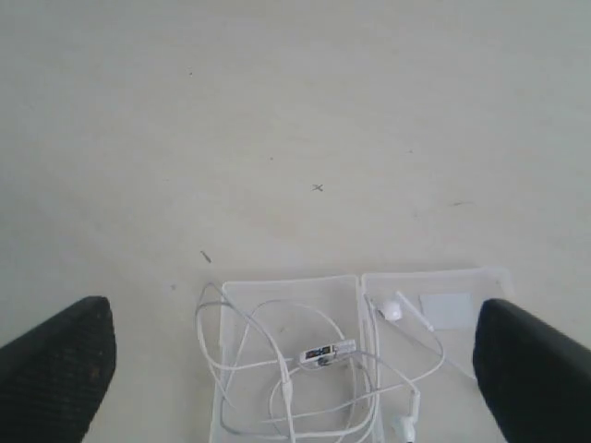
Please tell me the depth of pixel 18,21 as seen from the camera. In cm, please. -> ~61.6 centimeters
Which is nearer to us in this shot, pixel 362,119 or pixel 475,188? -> pixel 475,188
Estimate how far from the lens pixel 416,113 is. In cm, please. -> ~40.8 centimeters
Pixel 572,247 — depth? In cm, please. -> ~30.9 centimeters
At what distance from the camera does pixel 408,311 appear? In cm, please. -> ~29.9 centimeters
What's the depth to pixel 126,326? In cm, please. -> ~32.4 centimeters
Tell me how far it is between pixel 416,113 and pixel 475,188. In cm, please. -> ~9.5 centimeters
